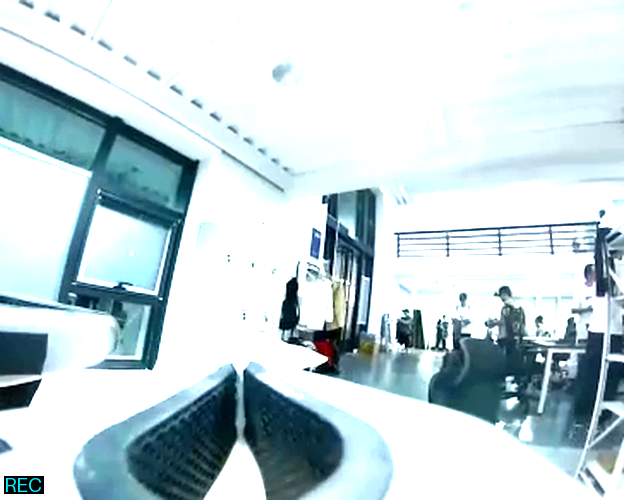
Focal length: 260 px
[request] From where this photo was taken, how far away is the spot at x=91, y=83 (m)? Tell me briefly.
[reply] Roughly 1.26 meters.
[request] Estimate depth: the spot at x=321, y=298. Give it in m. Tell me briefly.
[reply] About 3.38 meters.
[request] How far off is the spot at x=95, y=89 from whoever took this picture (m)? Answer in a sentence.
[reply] It's 1.33 meters away.
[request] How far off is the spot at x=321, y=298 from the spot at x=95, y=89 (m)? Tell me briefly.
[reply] ~3.28 meters
